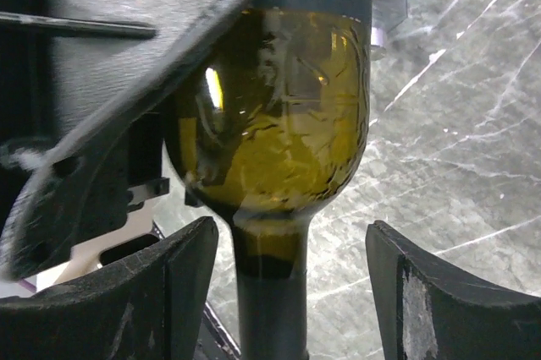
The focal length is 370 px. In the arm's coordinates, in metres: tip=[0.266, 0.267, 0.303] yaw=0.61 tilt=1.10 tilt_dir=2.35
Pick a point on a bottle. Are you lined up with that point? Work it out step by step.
Bottle: at (266, 128)
Going straight down, the gripper lands at: (292, 226)
Offset right in the image ≈ 0.009 m (measured in the arm's xy plane; from this camera angle, the point appears left of the landing spot)
Offset up in the image ≈ 0.025 m
Image right, in the arm's axes = (cos(yaw), sin(yaw)) = (cos(0.61), sin(0.61)) = (0.820, 0.573)
Image up, in the arm's axes = (-sin(yaw), cos(yaw)) = (-0.573, 0.820)
Move = offset right · image right + offset up · image up = 0.009 · (0.820, 0.573) + 0.025 · (-0.573, 0.820) = (-0.007, 0.026) m
New position = tip + move = (0.266, 0.267) + (-0.007, 0.026) = (0.259, 0.293) m
Distance to move = √((-0.007)² + 0.026²) = 0.027 m
Lined up (within 0.02 m)? 0.027 ≥ 0.02, so no
